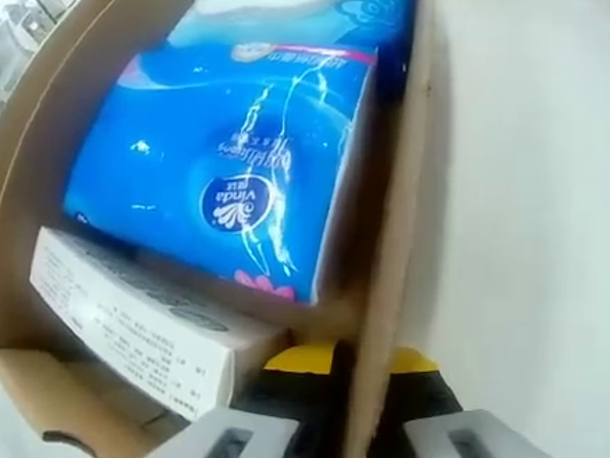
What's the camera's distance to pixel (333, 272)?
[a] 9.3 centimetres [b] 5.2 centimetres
a
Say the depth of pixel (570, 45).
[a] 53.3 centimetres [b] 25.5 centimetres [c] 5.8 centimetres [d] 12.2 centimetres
d
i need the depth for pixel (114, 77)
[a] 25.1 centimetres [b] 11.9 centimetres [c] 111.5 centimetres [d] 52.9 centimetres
b
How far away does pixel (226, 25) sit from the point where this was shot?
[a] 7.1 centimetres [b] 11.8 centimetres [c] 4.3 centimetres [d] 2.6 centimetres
b
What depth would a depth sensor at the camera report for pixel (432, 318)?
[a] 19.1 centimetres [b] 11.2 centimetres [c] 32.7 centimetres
b
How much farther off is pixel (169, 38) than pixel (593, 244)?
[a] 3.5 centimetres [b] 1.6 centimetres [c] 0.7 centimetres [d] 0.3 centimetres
a
